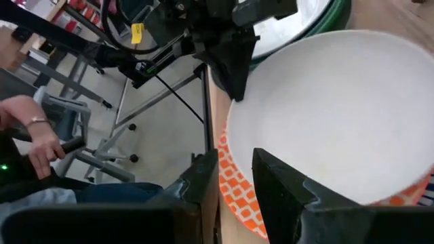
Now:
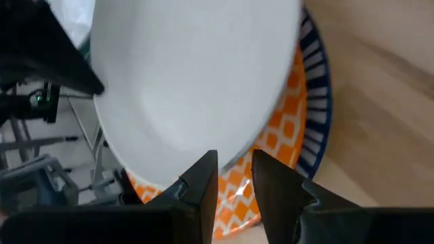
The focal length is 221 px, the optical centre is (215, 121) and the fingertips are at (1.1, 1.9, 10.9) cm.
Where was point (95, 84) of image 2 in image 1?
[239, 93]
